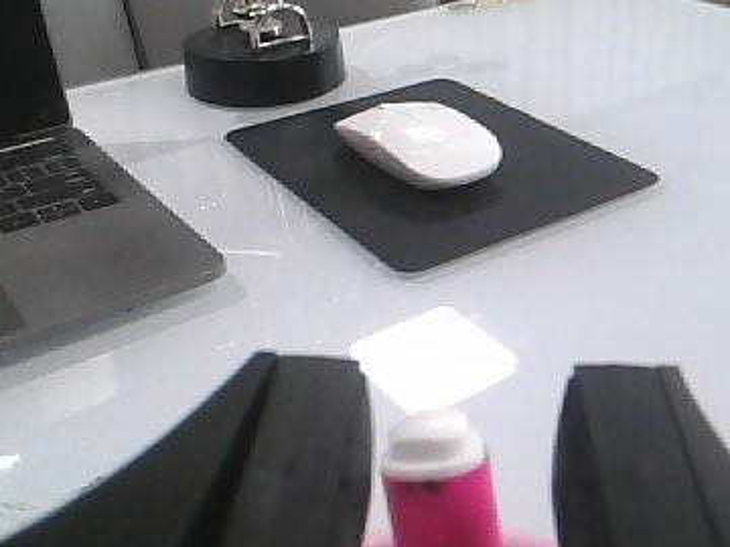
**Depth to the surface at 130,387, please. Report lengths in mm. A rough figure will do.**
About 389 mm.

**Let me know the depth of the surface at 144,373. Report lengths in mm. A rough figure will do.**
About 396 mm.

**Please report how much more distance separates the camera from the surface at 653,177 than from the surface at 331,466. Report lengths in mm. A rough figure will do.**
About 417 mm.

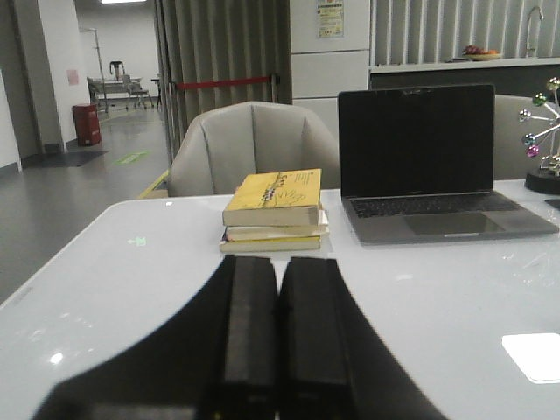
**Depth to the surface at 241,237, please. Report lengths in mm. A rough figure will do.**
About 647 mm.

**Let me know the depth of the surface at 319,360. Report lengths in mm. A rough figure will do.**
About 75 mm.

**Please report how much more distance separates the camera from the surface at 410,239 than from the surface at 9,357. Report lengths in mm. A rough figure will do.**
About 209 mm.

